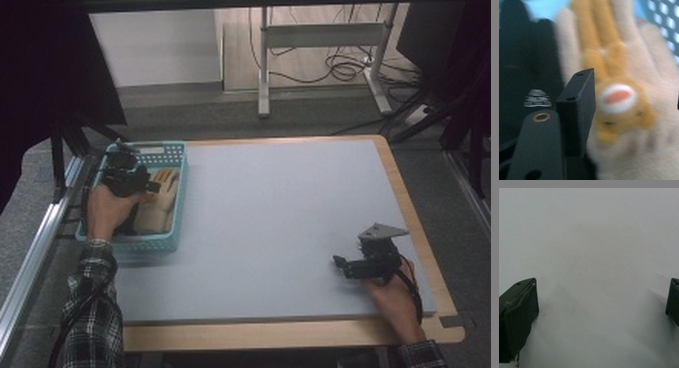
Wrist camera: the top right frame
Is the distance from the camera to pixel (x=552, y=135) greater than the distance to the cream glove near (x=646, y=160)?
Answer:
nope
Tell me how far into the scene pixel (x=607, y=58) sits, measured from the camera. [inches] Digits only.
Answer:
5.5
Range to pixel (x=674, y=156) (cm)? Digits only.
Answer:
11.5
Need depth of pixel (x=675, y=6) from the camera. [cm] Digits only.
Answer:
14.5
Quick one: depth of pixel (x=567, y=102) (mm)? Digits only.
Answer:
78
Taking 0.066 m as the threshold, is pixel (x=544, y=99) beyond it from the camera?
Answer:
yep
